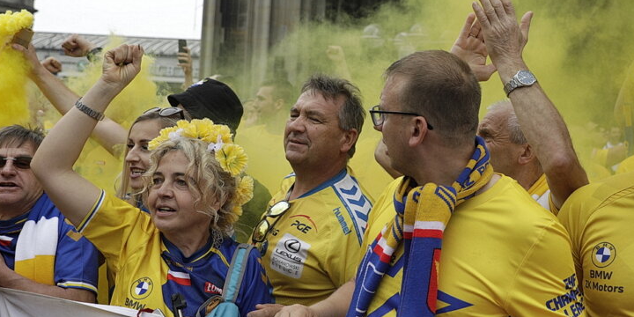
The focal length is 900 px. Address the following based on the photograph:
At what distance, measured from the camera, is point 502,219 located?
100 inches

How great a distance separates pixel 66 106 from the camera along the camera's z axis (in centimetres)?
536

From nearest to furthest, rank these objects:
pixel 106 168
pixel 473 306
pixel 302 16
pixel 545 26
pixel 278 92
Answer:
1. pixel 473 306
2. pixel 106 168
3. pixel 278 92
4. pixel 545 26
5. pixel 302 16

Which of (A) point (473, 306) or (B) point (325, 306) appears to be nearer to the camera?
(A) point (473, 306)

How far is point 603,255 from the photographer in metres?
2.66

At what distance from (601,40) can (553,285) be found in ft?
43.0

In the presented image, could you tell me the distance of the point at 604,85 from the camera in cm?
1450

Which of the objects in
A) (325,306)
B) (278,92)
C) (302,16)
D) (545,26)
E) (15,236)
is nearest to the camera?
(325,306)

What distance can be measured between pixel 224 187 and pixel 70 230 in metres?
0.72

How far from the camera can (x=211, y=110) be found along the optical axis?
190 inches

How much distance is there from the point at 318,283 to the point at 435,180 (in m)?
1.07

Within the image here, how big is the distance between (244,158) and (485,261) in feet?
4.57

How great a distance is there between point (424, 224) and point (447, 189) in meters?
0.12

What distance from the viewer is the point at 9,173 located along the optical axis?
3886 millimetres

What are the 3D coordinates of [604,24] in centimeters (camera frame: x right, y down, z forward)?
(485, -226, 1489)

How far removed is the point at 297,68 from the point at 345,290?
1548 cm

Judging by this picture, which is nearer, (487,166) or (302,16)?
(487,166)

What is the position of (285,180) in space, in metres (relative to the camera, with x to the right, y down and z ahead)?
(-0.15, 0.11, 4.42)

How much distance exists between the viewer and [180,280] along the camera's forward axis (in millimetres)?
3373

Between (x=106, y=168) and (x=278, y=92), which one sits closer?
(x=106, y=168)

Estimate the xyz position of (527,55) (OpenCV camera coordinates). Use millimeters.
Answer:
(3515, -1732, 14891)

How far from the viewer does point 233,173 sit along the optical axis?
360cm

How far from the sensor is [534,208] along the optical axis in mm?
2558
